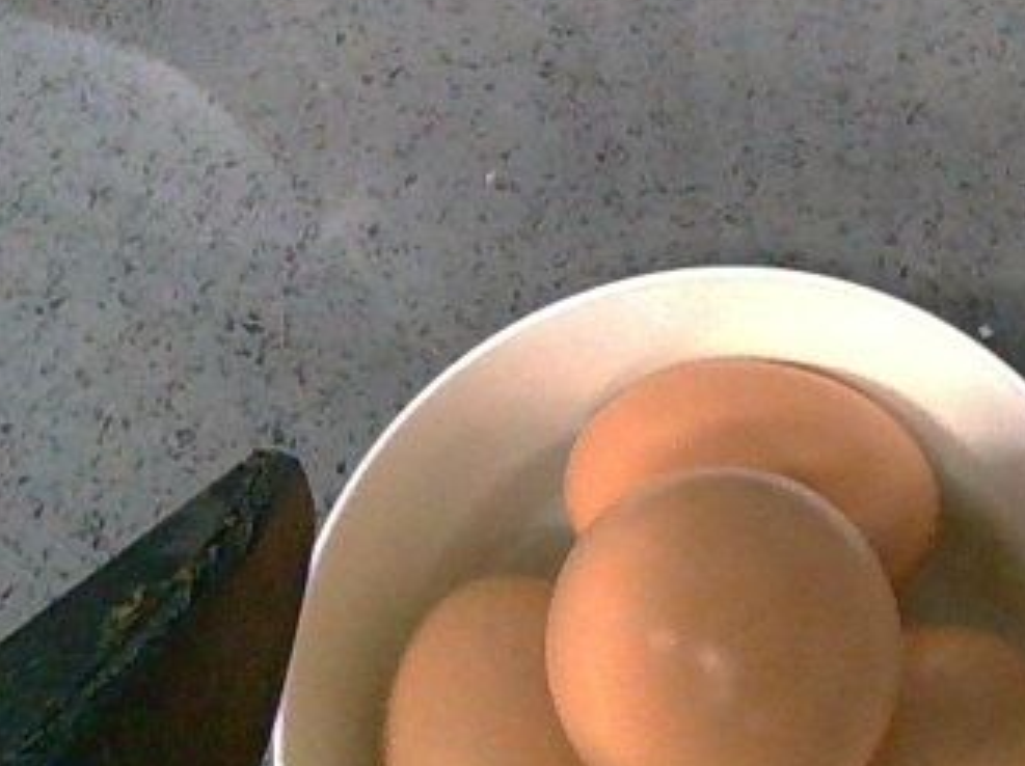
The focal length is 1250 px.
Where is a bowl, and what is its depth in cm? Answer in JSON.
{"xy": [456, 496], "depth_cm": 18.8}
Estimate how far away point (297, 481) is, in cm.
10.1
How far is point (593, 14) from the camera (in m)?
0.283
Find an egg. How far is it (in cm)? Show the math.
Pixel: (727, 636)
Edges: (549, 649), (898, 649)
Size in the image = 898 − 549 = 349 px
Physical size ≈ 3.9 cm
Distance from the camera = focal length × physical size ÷ size in the image = 1250 × 3.9 ÷ 349 = 14.0 cm
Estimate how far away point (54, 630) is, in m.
0.077
